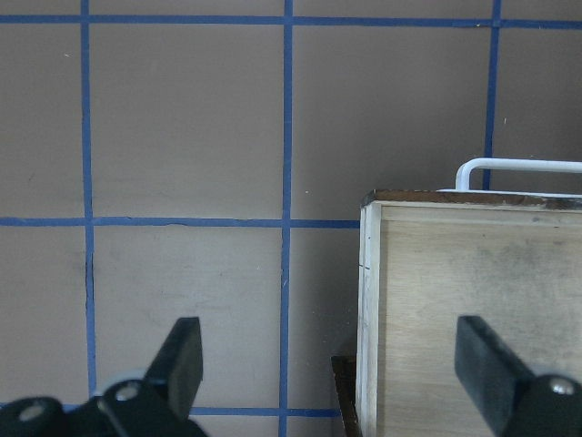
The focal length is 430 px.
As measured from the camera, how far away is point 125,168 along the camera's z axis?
51.0 centimetres

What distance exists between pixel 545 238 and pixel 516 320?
3.29 inches

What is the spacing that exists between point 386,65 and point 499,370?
1.478ft

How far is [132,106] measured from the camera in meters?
0.504

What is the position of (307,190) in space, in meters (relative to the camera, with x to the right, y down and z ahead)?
(0.011, -0.032, 0.511)

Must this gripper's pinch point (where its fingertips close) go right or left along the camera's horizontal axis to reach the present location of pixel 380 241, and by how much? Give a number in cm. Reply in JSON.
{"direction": "right", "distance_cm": 6.0}

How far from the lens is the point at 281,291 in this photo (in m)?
0.520

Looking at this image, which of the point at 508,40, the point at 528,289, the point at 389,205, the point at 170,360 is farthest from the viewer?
the point at 508,40

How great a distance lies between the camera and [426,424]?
396 mm

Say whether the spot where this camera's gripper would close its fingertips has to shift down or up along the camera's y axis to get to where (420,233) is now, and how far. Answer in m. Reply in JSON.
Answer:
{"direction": "up", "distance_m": 0.023}

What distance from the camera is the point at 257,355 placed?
526 mm

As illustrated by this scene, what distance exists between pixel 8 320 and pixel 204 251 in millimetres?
260

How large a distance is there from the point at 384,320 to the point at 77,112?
422 mm

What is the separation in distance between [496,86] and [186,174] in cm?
38.2

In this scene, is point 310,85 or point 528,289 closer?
point 528,289

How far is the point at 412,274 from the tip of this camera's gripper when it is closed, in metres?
0.264

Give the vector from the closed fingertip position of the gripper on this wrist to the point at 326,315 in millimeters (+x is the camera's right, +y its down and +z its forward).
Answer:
(23, 82, 363)

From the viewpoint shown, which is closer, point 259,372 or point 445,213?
point 445,213

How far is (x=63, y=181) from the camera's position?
1.677 feet

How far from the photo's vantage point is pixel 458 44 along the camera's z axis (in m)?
0.498

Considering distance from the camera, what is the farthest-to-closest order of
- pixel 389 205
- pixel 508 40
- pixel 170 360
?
pixel 508 40 > pixel 389 205 > pixel 170 360

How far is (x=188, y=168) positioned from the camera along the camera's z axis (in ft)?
1.672

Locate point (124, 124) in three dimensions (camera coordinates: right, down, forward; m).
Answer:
(-0.207, -0.111, 0.506)

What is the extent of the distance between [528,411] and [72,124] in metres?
0.547

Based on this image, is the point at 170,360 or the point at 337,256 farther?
the point at 337,256

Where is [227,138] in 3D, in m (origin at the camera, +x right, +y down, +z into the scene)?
(-0.084, -0.094, 0.507)

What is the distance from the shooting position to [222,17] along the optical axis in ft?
1.628
